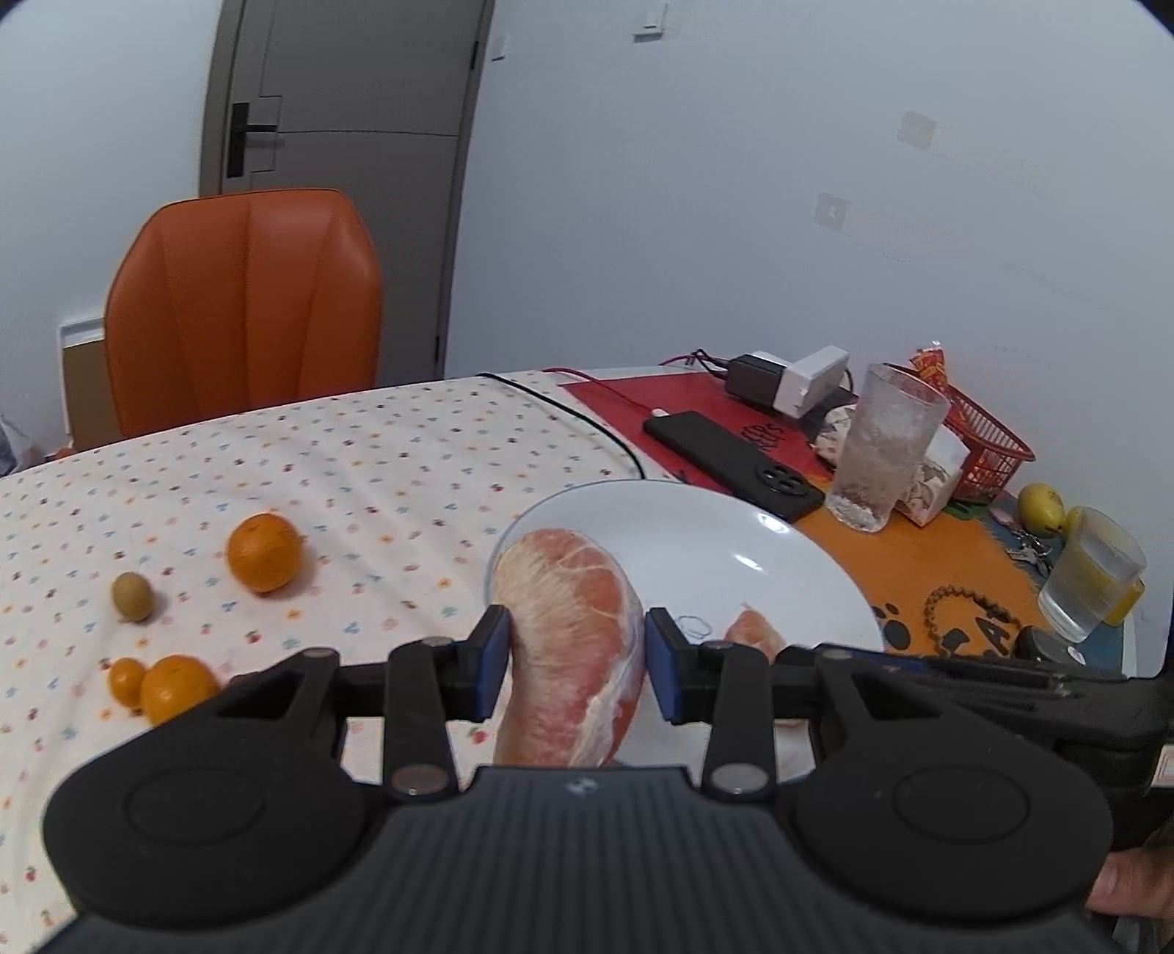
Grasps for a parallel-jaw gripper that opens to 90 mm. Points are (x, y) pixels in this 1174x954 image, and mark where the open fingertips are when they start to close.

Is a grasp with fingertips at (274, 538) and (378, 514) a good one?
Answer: No

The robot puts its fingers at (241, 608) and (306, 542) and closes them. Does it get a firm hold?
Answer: Yes

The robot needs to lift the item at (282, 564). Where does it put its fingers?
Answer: [[214, 583], [324, 556]]

